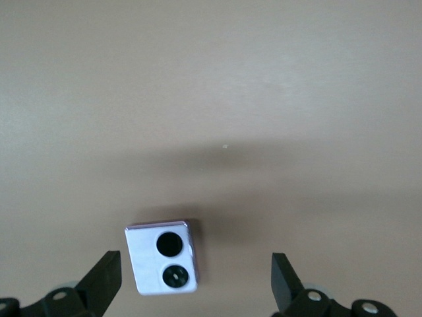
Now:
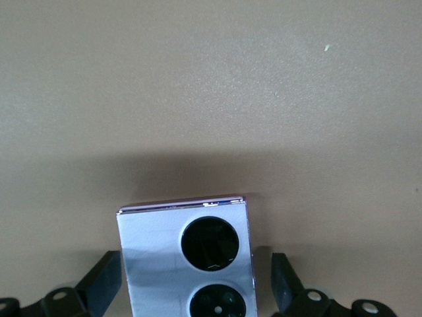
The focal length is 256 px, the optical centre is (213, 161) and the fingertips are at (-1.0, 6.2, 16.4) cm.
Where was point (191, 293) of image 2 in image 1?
[162, 269]
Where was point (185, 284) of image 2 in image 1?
[159, 264]
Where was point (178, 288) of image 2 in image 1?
[156, 266]
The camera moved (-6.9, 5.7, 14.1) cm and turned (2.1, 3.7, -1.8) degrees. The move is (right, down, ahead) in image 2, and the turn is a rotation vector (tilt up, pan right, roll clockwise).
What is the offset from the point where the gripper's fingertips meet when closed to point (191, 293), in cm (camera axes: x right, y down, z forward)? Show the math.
Same point in image 1: (162, 269)
Lens distortion: small
Without the rotation = (162, 269) rotated by (-2.1, -3.7, 1.8) degrees = (140, 280)
Parallax in x = 140 - 191 = -51 px
Pixels from centre = 140 - 213 = -73 px
Depth = (focal length · move right - pixels from centre · move ahead) / parallax = (256 · (-6.9) - (-73) · 14.1) / (-51) = (-1766.4 - (-1029.3)) / (-51) = -737.1 / (-51) = 14.5 cm
Right of the camera = (x - centre x) · depth / focal length = (191 - 213) · 14.5 / 256 = -1.2 cm
Down from the camera = (y - centre y) · depth / focal length = (293 - 161) · 14.5 / 256 = 7.5 cm
From the fingertips = (right, down, depth) - fingertips = (-1.2, 7.5, 14.5) - (-1.0, 6.2, 16.4) = (-0.2, 1.3, -1.9) cm
Would closing now pinch that exact spot? maybe
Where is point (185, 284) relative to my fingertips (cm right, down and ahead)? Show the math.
Same point in image 1: (159, 264)
Lens distortion: small
Without the rotation = (159, 264) rotated by (-2.1, -3.7, 1.8) degrees = (137, 275)
Parallax in x = 137 - 185 = -48 px
Pixels from centre = 137 - 213 = -76 px
Depth = (focal length · move right - pixels from centre · move ahead) / parallax = (256 · (-6.9) - (-76) · 14.1) / (-48) = (-1766.4 - (-1071.6)) / (-48) = -694.8 / (-48) = 14.5 cm
Right of the camera = (x - centre x) · depth / focal length = (185 - 213) · 14.5 / 256 = -1.6 cm
Down from the camera = (y - centre y) · depth / focal length = (284 - 161) · 14.5 / 256 = 7.0 cm
From the fingertips = (right, down, depth) - fingertips = (-1.6, 7.0, 14.5) - (-1.0, 6.2, 16.4) = (-0.6, 0.8, -1.9) cm
Would closing now pinch that exact spot? yes
